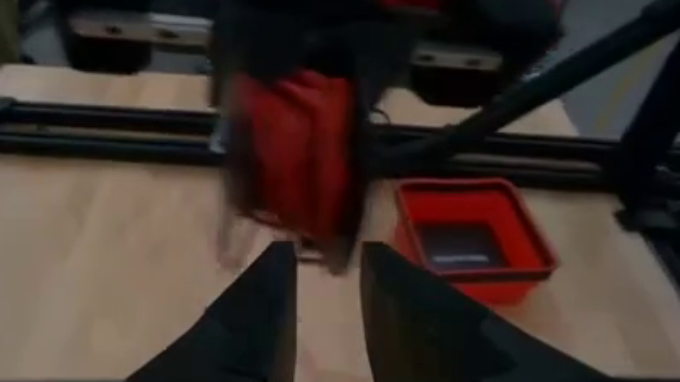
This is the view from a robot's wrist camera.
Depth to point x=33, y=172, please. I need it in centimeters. 54.1
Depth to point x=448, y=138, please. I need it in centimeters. 57.3
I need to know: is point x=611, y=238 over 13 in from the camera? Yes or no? yes
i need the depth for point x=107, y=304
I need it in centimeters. 44.0
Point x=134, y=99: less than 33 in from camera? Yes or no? yes
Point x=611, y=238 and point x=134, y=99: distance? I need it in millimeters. 544
